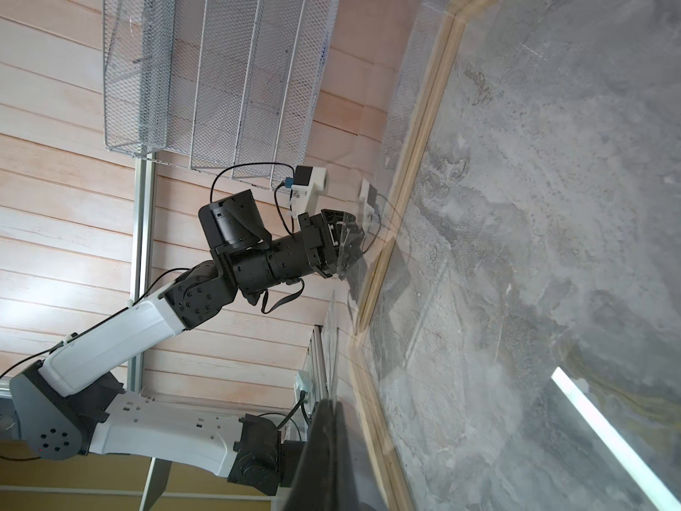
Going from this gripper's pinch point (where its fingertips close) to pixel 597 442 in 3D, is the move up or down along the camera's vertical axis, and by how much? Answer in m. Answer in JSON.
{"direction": "down", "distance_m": 0.028}

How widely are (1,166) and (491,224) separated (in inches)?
33.84

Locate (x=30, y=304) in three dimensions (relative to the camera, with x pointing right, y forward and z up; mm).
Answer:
(-724, 644, -107)

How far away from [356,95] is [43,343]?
92.4 centimetres

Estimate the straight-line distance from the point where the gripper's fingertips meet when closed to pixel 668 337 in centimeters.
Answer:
13.3

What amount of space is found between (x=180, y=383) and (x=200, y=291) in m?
0.572

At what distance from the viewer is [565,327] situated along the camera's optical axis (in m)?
0.152

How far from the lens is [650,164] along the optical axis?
129 mm

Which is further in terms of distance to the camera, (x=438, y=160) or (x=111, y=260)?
(x=111, y=260)

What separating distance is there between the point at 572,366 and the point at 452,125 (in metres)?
0.230

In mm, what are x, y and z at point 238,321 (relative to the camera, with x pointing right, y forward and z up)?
(-268, 739, -160)

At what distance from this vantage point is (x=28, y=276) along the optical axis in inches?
24.47

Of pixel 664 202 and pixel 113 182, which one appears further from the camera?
pixel 113 182

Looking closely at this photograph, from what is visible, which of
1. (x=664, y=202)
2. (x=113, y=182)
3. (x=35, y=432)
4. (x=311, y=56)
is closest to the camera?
(x=664, y=202)

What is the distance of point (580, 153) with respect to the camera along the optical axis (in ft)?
0.526

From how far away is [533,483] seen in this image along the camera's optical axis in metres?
0.153

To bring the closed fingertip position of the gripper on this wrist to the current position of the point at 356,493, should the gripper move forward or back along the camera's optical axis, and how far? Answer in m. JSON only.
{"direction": "back", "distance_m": 0.036}

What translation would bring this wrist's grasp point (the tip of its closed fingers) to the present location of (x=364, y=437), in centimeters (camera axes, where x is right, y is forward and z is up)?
(3.1, 24.3, -15.0)

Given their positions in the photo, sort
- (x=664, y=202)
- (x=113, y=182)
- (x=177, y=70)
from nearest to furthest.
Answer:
1. (x=664, y=202)
2. (x=177, y=70)
3. (x=113, y=182)

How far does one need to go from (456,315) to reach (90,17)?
0.729 metres

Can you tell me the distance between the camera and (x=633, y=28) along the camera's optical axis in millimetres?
146

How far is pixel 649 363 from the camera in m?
0.118

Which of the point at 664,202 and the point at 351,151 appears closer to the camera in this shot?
the point at 664,202

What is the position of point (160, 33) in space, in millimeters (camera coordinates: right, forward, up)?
(-303, 464, 349)

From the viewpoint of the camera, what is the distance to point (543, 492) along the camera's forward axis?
0.484 ft

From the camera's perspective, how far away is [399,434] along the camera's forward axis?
0.924 feet

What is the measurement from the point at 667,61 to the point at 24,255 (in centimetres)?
96.9
